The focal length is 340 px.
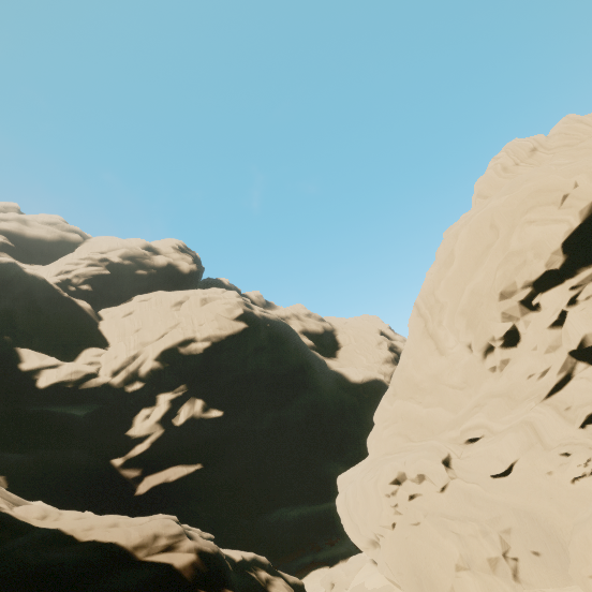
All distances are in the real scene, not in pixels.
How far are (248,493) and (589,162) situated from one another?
44940 mm

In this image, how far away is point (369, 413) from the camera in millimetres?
70010

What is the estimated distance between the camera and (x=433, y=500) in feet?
61.8

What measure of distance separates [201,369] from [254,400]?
29.6ft

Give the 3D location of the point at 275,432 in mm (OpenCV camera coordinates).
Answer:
(-3065, 19469, 50064)

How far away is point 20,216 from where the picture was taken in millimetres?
72464

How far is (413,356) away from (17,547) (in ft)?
79.1

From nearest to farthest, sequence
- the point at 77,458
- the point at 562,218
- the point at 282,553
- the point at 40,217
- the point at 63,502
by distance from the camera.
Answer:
the point at 562,218 < the point at 63,502 < the point at 77,458 < the point at 282,553 < the point at 40,217

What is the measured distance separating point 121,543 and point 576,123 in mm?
48109

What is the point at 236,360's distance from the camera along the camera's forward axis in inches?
2005

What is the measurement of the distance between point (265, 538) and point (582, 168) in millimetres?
46546

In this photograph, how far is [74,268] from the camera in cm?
5873

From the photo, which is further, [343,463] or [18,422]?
[343,463]

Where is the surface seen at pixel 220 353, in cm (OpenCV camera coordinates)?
(-1070, 801, 4852)

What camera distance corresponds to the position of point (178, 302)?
55.9 metres

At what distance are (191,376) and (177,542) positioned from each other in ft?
123

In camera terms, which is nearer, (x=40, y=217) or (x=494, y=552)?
(x=494, y=552)

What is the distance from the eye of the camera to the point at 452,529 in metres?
17.3

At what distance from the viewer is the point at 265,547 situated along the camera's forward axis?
41.6m

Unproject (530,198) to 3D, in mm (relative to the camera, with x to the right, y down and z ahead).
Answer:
(14418, -6008, 21217)

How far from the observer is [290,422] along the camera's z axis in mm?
54625

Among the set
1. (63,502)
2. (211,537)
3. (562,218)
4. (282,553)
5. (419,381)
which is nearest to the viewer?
(211,537)

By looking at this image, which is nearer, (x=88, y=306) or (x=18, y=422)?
(x=18, y=422)
